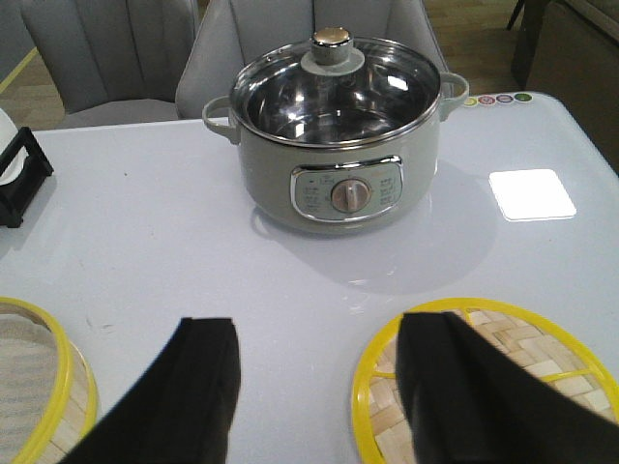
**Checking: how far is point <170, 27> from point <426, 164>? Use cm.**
93.8

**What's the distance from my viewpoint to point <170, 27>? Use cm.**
121.4

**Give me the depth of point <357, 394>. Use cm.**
40.8

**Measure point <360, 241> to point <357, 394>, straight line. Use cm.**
19.9

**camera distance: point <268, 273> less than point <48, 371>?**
Nope

